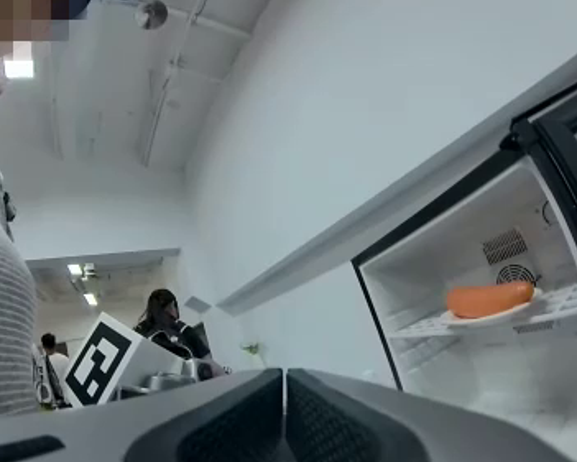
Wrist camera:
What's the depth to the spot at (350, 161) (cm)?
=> Around 106.7cm
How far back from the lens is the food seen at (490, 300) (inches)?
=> Around 10.1in
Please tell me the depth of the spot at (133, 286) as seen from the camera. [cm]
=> Around 470.8cm
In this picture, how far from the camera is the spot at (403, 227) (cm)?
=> Around 38.2cm
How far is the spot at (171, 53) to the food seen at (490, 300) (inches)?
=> Around 90.6in
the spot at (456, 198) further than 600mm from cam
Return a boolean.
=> False
